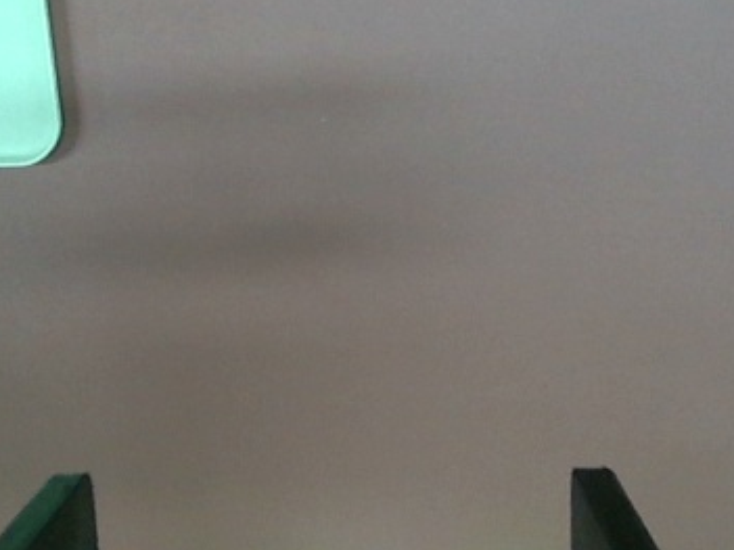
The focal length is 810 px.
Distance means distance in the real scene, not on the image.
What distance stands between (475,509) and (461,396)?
10.3 centimetres

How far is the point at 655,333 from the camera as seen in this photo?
0.616m

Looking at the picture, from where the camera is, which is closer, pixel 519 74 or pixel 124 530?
pixel 519 74

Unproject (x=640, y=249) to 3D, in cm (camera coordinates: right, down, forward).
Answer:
(20.2, -1.9, 59.3)

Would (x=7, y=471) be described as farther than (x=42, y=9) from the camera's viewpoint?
Yes

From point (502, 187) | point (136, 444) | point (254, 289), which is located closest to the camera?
point (502, 187)

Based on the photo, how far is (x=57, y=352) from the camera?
66.1cm

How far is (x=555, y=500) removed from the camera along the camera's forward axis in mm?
675

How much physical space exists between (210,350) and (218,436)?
76mm

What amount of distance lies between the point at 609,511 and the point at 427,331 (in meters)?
0.499

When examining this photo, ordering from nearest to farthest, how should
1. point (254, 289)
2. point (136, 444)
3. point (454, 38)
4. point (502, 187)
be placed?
point (454, 38) → point (502, 187) → point (254, 289) → point (136, 444)

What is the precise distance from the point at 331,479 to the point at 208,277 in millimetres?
198

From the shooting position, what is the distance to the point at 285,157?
0.589m

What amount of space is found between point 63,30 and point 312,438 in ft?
1.200

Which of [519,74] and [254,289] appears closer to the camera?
[519,74]

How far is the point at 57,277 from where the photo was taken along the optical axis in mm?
637

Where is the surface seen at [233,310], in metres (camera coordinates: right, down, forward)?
(-0.103, 0.026, 0.636)

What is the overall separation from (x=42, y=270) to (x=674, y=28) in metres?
0.502

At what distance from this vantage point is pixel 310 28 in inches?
21.83

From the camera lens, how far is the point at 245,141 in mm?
587

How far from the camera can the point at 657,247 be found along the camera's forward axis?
59.2 centimetres

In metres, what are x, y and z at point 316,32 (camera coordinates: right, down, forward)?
(-0.035, -0.171, 0.555)

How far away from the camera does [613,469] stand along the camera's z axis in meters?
0.660
